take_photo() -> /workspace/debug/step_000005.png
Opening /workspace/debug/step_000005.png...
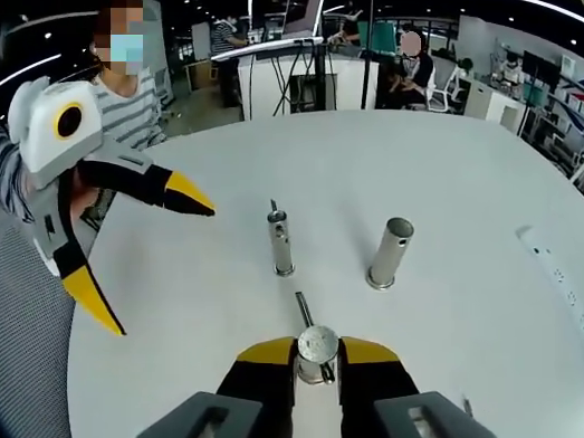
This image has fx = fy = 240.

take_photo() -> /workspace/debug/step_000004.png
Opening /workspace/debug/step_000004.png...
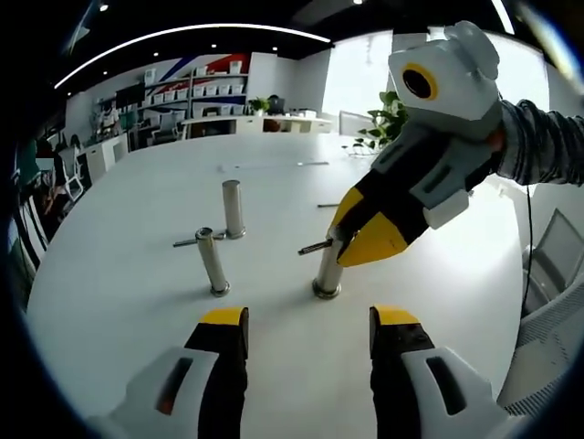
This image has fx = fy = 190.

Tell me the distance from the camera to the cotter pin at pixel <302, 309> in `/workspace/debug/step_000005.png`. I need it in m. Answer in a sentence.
The camera is separated from the cotter pin at pixel <302, 309> in `/workspace/debug/step_000005.png` by 0.174 m.
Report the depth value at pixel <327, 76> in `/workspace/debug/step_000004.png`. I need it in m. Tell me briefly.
The depth of pixel <327, 76> in `/workspace/debug/step_000004.png` is 3.429 m.
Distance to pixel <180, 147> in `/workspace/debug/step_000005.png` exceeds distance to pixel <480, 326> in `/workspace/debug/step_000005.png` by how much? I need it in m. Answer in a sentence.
Behind pixel <480, 326> in `/workspace/debug/step_000005.png`, at a greater camera distance, sits pixel <180, 147> in `/workspace/debug/step_000005.png`, by 0.287 m.
